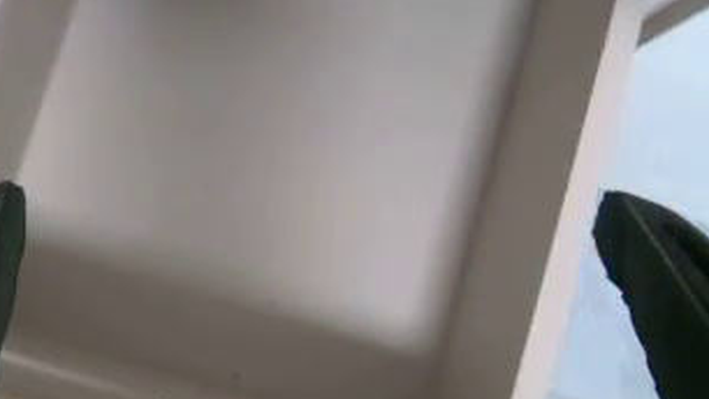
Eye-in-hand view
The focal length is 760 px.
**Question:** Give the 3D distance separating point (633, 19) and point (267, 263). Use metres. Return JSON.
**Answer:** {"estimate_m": 0.273}

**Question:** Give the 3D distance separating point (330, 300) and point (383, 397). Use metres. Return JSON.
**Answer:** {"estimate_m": 0.077}

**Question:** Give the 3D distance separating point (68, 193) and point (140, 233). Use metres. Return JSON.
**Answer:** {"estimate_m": 0.056}

